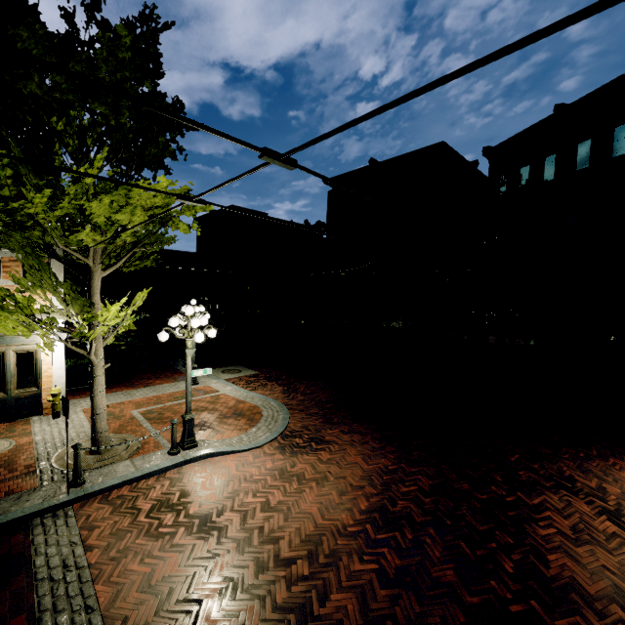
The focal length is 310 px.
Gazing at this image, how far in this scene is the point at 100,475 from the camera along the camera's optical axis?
6859 millimetres

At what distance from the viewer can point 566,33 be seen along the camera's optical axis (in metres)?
64.0

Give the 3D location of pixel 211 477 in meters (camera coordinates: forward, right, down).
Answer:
(7.14, -2.31, 3.76)

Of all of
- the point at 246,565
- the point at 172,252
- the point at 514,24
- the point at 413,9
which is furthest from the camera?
the point at 413,9

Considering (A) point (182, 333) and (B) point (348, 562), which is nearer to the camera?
(B) point (348, 562)

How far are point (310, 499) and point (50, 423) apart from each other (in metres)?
8.33

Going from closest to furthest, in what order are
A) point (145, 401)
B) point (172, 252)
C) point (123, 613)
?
point (123, 613)
point (145, 401)
point (172, 252)

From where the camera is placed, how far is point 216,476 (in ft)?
23.6

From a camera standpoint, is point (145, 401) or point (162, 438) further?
point (145, 401)

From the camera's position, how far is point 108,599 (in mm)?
4266

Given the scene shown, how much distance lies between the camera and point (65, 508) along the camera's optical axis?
599 centimetres

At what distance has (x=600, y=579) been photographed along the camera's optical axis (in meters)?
4.83

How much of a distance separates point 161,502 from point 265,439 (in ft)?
10.4

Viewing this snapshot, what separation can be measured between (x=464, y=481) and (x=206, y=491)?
5.83 metres

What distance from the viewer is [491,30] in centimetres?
7206

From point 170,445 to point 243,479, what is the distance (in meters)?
2.49

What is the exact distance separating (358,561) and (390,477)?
8.59ft

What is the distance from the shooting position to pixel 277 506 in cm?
623

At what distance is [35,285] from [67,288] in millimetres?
1271

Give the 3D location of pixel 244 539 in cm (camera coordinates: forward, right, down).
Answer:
(537, -117, 390)

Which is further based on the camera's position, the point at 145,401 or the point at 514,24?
the point at 514,24

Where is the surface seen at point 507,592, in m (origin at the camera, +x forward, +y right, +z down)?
(4.56, 2.84, 4.08)

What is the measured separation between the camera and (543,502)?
6645mm
